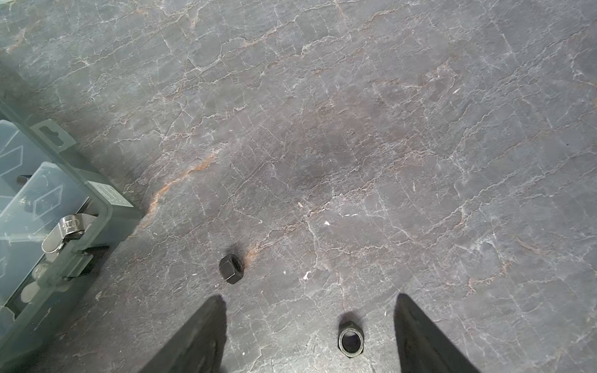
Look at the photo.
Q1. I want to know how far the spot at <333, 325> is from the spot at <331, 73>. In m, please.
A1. 0.225 m

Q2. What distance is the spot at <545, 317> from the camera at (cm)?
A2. 18.8 cm

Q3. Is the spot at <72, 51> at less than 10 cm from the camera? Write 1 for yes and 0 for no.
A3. 0

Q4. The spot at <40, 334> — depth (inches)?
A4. 8.9 in

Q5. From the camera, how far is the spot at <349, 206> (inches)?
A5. 8.8 in

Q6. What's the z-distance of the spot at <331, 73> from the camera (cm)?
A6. 24.7 cm

